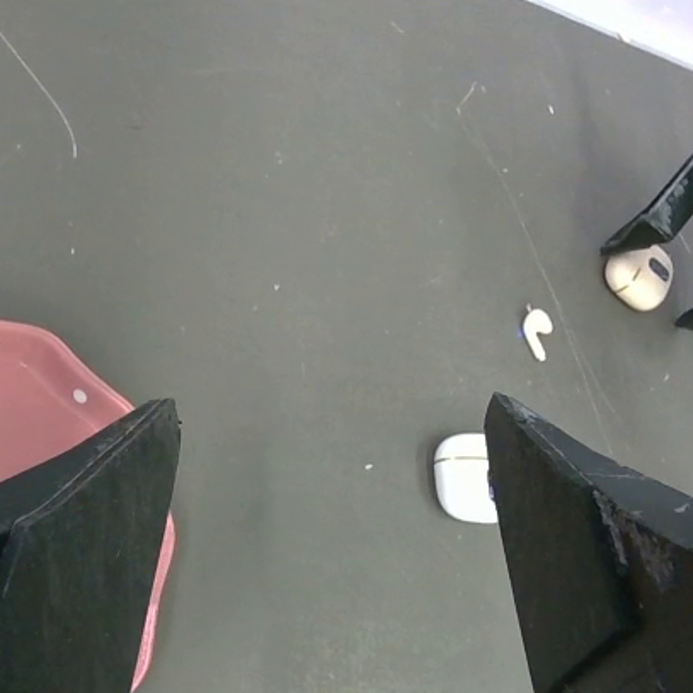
What side-to-side motion aligns the claw with the white earbud?
Answer:
Right 12.9 cm.
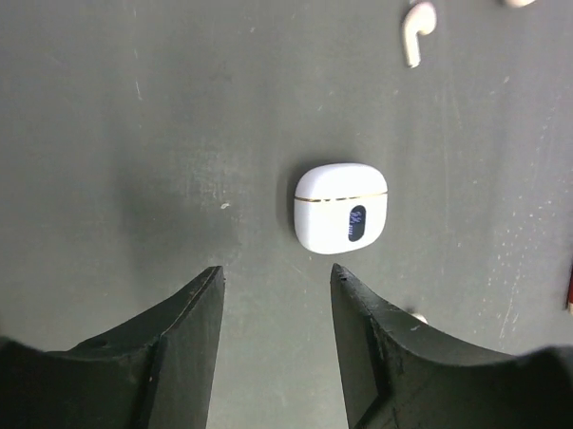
What side-to-side motion aligns the claw with the white charging case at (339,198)?
Answer:
Right 3.0 cm.
